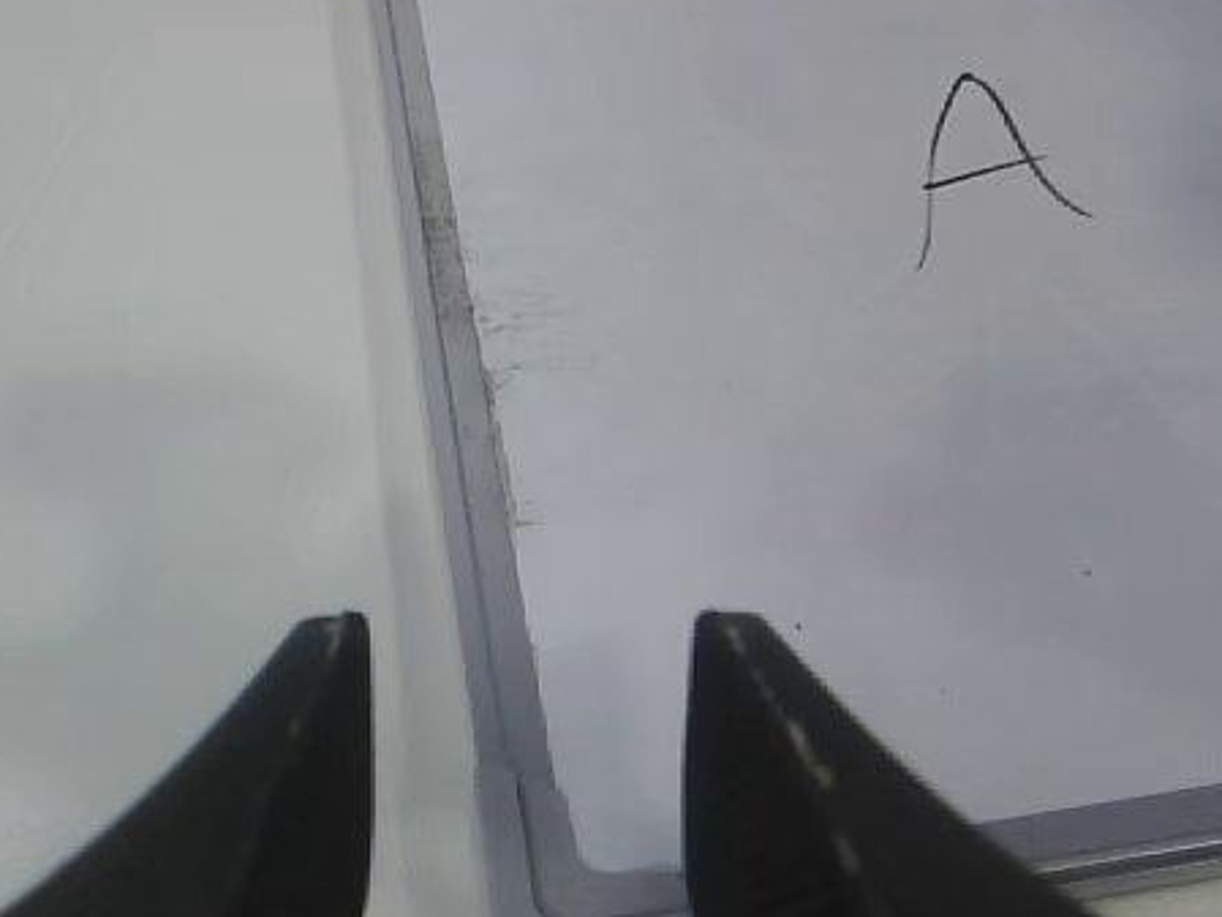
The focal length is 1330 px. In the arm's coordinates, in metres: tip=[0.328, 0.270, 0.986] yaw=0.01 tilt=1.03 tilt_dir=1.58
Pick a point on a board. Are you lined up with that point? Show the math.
Board: pixel (722, 376)
Going straight down, the gripper lands: below the picture
Offset right in the picture ≈ 0.058 m
Offset up in the picture ≈ 0.178 m
Picture right, in the arm's axes = (cos(yaw), sin(yaw)) = (cos(0.01), sin(0.01)) = (1.000, 0.010)
Picture up, in the arm's axes = (-sin(yaw), cos(yaw)) = (-0.010, 1.000)
Move = offset right · picture right + offset up · picture up = 0.058 · (1.000, 0.010) + 0.178 · (-0.010, 1.000) = (0.056, 0.179) m
Target = tip + move = (0.328, 0.270) + (0.056, 0.179) = (0.384, 0.449) m
Length of the move = √(0.056² + 0.179²) = 0.188 m
Lined up (within 0.02 m)? 0.188 ≥ 0.02, so no
